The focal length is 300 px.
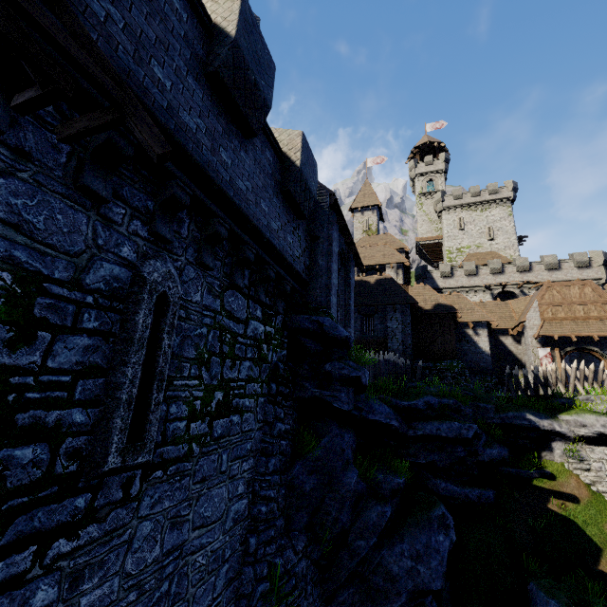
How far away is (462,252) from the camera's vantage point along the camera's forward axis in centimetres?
4747

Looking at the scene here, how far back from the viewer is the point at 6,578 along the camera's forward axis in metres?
2.60

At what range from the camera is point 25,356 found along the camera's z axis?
9.20ft

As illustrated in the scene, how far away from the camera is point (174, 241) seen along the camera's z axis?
4.64 m

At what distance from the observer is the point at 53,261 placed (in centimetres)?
306

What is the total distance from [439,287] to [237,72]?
41728mm

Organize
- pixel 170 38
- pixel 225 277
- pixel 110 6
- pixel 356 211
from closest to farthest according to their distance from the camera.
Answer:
pixel 110 6, pixel 170 38, pixel 225 277, pixel 356 211

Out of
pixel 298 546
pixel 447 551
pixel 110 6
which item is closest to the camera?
pixel 110 6

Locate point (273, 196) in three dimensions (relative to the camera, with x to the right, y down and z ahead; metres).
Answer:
(-0.71, -2.53, 7.20)

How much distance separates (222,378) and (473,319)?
25556mm

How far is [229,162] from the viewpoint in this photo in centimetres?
546

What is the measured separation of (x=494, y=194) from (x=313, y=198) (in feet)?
169

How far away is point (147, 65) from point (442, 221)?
54.2 metres

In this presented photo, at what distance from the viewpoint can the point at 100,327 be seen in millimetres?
3484

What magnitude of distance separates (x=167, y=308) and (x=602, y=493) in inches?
804

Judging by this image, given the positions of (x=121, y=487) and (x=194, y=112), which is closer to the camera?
(x=121, y=487)

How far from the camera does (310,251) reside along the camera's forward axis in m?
9.59

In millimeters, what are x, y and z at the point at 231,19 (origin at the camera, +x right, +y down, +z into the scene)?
(-1189, -4716, 5039)

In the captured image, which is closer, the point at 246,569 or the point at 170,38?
the point at 170,38

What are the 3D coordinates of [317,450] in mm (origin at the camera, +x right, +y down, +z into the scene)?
(375, 3998, 8281)

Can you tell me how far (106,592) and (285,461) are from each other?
4.76 m

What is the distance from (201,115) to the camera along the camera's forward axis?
15.7 ft
